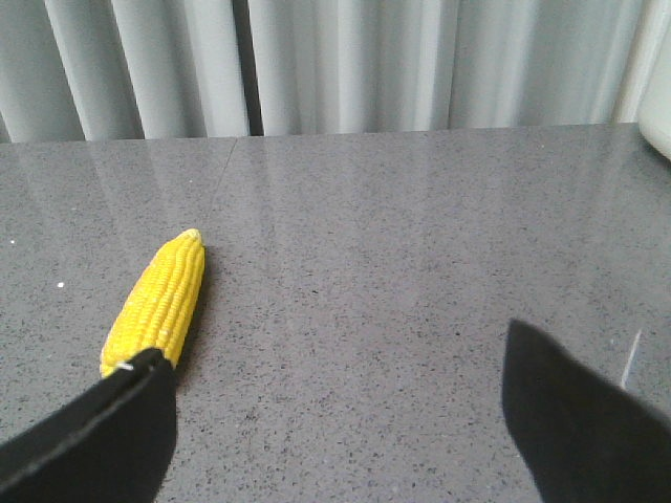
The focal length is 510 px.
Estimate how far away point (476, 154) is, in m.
0.673
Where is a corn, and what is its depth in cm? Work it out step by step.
Pixel: (157, 303)
Endpoints: (128, 296), (193, 317)
Span in pixels = √((193 − 128)² + (317 − 296)²) = 68 px
Physical span ≈ 4.9 cm
Depth = focal length × physical span / span in pixels = 510 × 4.9 / 68 = 36.8 cm
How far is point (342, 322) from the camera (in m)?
0.417
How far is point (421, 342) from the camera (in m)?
0.396
